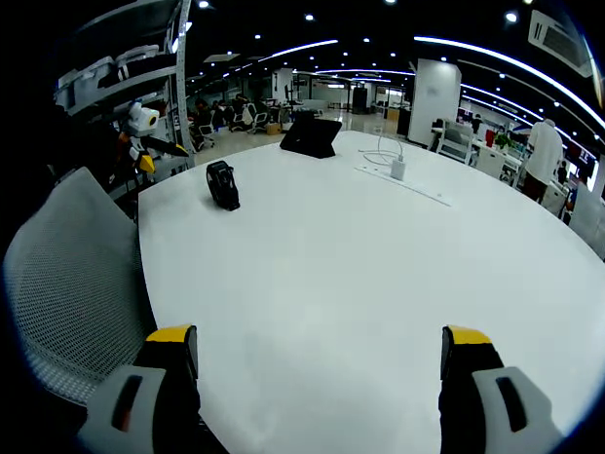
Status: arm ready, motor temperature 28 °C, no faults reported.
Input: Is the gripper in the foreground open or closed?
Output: The gripper is open, with its two jaws held wide apart.
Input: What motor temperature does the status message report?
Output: 28 °C
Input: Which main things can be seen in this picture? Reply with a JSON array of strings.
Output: ["white table", "gripper jaws", "mesh chair", "small black object", "black tablet-like object", "white adapter with cable", "metal shelving", "ceiling lights", "people", "office chairs"]
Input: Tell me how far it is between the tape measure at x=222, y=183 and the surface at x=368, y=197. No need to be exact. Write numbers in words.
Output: thirty-one centimetres
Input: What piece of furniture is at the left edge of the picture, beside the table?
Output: It is a chair with a grey mesh back.
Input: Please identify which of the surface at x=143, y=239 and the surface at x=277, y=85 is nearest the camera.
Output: the surface at x=143, y=239
